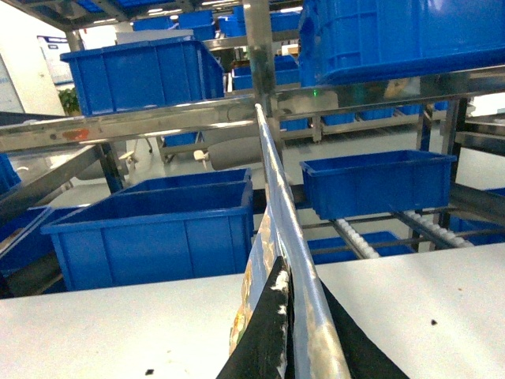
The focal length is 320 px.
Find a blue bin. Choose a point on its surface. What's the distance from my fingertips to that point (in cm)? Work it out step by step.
Where the fingertips would meet: at (287, 267), depth ≈ 10.0 cm
Blue bin: at (190, 232), depth ≈ 70.3 cm
Ahead = object depth − fingertip depth = 70.3 − 10.0 = 60.3 cm
Right of the fingertips ≈ -16.3 cm
Down from the fingertips ≈ 5.8 cm
Distance = √(ahead² + right² + down²) = √(60.3² + (-16.3)² + 5.8²) = 62.7 cm
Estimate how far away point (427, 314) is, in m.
0.50
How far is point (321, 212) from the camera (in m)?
1.06
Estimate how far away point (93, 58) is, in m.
0.77
